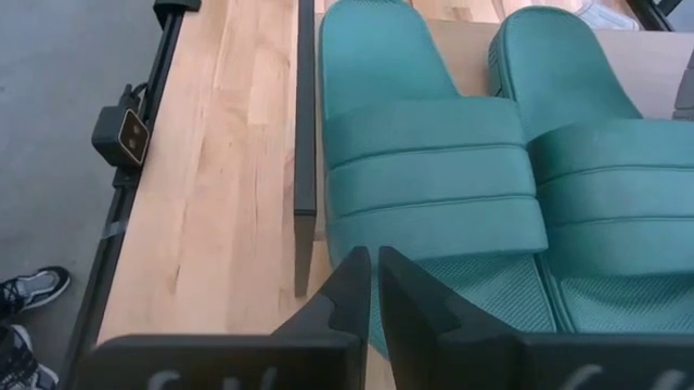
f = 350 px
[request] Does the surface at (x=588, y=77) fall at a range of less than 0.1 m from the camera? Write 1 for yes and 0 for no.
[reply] 0
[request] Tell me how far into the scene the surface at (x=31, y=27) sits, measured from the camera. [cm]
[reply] 145.9 cm.
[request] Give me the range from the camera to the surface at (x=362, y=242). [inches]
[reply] 5.8 in.
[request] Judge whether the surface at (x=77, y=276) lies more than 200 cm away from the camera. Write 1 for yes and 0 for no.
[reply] 0
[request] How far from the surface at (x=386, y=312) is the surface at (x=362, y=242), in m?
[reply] 0.053 m.
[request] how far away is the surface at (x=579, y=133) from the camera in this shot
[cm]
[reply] 16.3 cm.
